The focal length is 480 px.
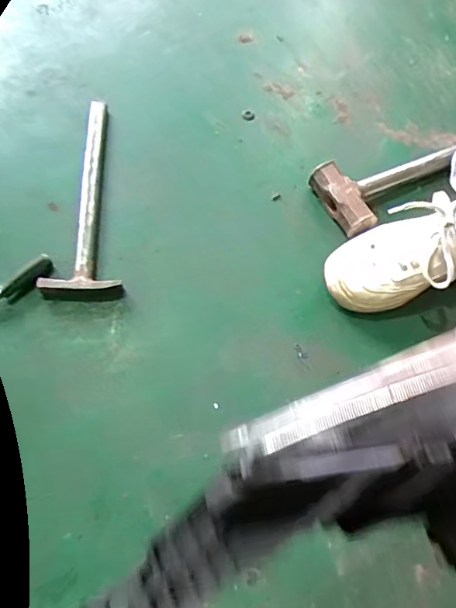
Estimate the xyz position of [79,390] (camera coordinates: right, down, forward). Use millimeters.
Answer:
(-167, 97, 542)

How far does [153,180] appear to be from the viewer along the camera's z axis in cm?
66.9

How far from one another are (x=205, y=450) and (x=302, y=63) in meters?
0.630

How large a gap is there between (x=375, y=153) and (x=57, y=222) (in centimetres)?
47.1

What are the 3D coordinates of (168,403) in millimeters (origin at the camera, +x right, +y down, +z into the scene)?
(-67, 113, 549)

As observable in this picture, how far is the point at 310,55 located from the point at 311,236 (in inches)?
14.16

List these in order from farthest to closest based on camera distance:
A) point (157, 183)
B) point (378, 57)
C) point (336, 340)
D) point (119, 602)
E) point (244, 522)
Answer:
point (378, 57) → point (157, 183) → point (336, 340) → point (119, 602) → point (244, 522)

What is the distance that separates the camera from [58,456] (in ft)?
1.665

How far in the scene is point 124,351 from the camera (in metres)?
0.569

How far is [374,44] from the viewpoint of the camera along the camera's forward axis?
32.50 inches

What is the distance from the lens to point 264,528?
208 mm

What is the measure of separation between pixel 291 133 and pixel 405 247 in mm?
259

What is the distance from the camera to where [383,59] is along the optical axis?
2.676 feet

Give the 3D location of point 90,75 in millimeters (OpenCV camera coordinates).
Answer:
(-207, -344, 727)

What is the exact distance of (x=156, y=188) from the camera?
26.20 inches

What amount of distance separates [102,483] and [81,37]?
0.643 m

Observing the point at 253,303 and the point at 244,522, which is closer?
the point at 244,522

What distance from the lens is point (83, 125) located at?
69.8 centimetres

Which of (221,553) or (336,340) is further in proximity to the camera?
(336,340)

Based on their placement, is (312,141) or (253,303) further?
(312,141)

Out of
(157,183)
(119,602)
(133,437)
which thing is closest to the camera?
(119,602)

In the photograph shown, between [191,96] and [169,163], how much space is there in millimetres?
123

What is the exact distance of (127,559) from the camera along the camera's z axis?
48.3cm
